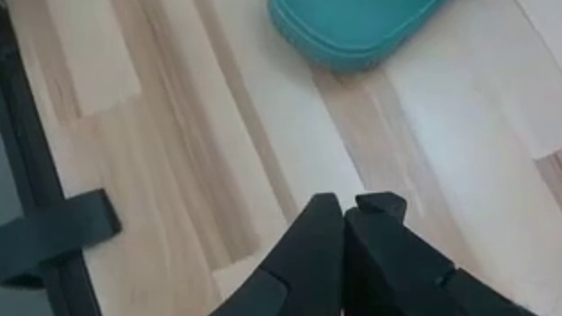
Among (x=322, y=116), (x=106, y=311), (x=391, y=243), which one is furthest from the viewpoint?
(x=322, y=116)

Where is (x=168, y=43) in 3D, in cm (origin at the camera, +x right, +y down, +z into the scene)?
(-6.3, -6.4, 32.1)

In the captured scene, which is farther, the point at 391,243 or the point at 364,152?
the point at 364,152

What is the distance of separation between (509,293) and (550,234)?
3.8cm

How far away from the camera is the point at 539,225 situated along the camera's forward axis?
0.985ft

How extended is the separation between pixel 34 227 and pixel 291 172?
12.9 cm

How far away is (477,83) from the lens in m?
0.321

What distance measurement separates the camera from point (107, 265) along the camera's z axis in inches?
11.33

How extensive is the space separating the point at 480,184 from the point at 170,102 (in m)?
0.170

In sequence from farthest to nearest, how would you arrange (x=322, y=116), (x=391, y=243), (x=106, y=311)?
(x=322, y=116) > (x=106, y=311) > (x=391, y=243)

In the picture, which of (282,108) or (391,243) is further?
(282,108)

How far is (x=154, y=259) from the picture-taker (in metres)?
0.289

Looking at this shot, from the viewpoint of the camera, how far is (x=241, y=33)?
0.324 metres

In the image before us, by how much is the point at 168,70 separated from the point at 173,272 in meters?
0.108

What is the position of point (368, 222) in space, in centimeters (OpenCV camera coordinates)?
(1.4, 1.0, 9.2)

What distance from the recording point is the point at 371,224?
3.59 inches

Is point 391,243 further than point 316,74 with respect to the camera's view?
No

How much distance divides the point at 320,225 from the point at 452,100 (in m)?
0.247

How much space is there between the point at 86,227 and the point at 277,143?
10.4 centimetres

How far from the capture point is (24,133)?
30.5 cm

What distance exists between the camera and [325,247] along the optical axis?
8.2cm

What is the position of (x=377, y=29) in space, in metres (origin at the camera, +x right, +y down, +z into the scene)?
(0.050, -0.067, 0.299)

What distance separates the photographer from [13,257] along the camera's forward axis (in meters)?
0.279
